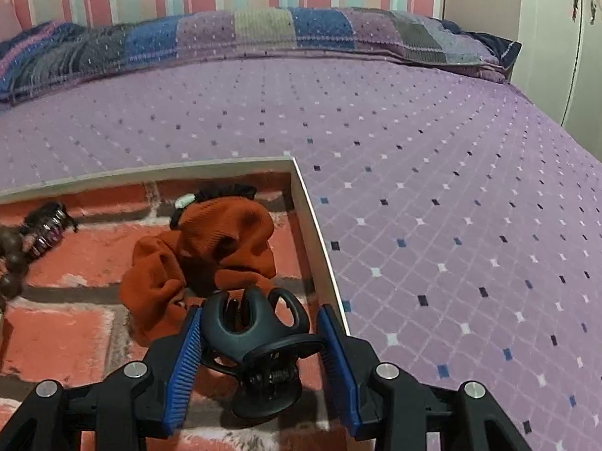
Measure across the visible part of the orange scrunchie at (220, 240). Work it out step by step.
True span ~ 8.5 cm
Edge pixels: (119, 296), (273, 229)
Span in pixels = sqrt((273 - 119)**2 + (296 - 229)**2) = 168 px
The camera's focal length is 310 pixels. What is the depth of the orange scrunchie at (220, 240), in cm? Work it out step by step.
Distance from the camera = focal length * true span / span in pixels = 310 * 8.5 / 168 = 15.7 cm
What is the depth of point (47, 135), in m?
0.435
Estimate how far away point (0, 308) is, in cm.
15.0
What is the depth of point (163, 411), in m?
0.062
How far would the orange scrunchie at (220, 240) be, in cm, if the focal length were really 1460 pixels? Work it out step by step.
Distance from the camera = focal length * true span / span in pixels = 1460 * 8.5 / 168 = 73.9 cm
